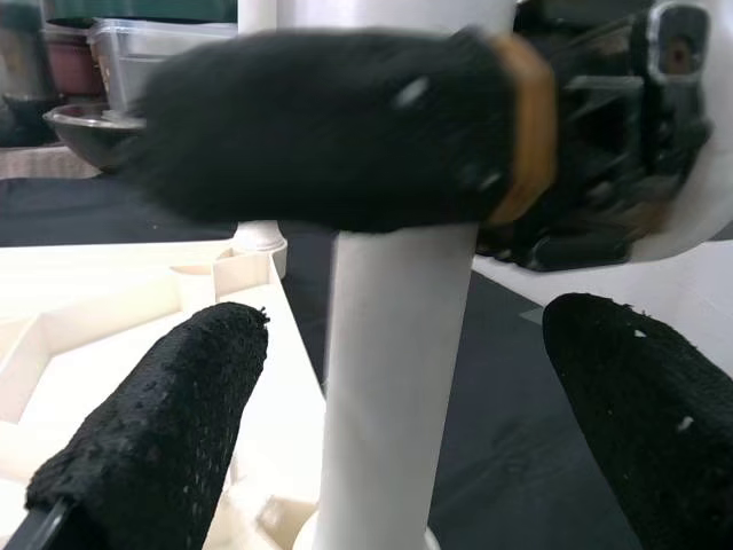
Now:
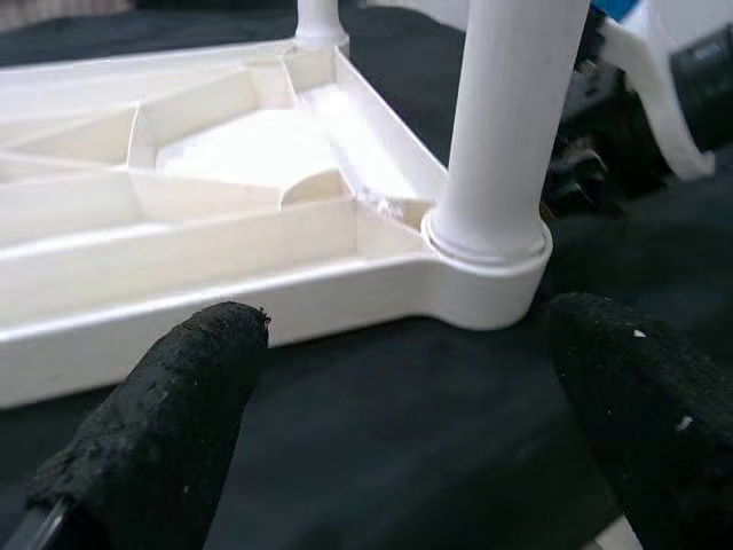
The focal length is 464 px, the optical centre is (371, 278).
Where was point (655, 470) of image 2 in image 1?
on the gripper
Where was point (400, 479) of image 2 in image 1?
out of view
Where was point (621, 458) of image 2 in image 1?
on the gripper
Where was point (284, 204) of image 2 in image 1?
hidden
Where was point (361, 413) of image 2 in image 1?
out of view
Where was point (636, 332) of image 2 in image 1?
on the gripper
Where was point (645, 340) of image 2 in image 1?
on the gripper
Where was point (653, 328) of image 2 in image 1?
on the gripper
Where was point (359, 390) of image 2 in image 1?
out of view
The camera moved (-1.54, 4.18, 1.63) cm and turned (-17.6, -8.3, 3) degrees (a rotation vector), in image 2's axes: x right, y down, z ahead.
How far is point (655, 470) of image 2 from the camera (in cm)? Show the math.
In image 1: it moves with the camera, so can't triangulate
Depth by eye ≈ 6.7 cm
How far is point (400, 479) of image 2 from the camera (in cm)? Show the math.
In image 1: out of view, so can't triangulate
Depth by eye ≈ 16.0 cm
